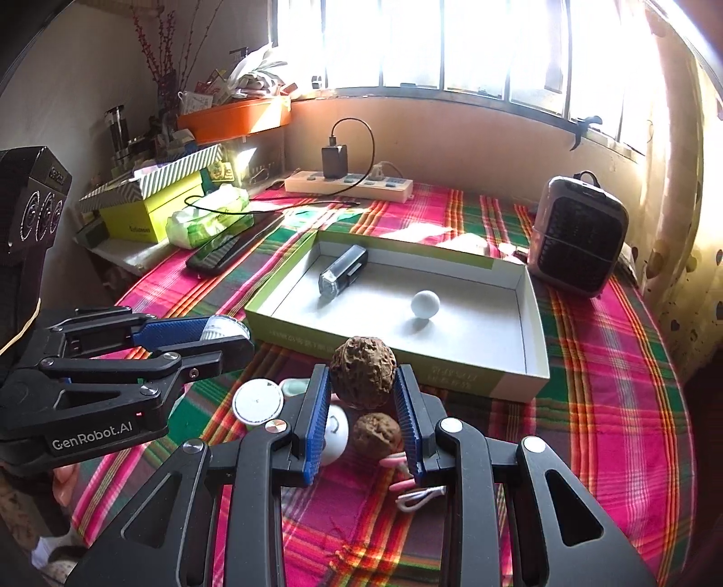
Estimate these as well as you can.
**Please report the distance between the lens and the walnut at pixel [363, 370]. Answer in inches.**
4.1 inches or so.

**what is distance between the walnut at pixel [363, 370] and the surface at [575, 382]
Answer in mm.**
That's roughly 214 millimetres.

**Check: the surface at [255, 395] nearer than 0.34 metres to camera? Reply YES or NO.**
YES

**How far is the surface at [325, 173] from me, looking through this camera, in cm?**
It's about 50.5 centimetres away.

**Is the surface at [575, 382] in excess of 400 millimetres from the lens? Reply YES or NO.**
NO

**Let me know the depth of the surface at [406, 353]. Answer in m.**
It's about 0.181 metres away.

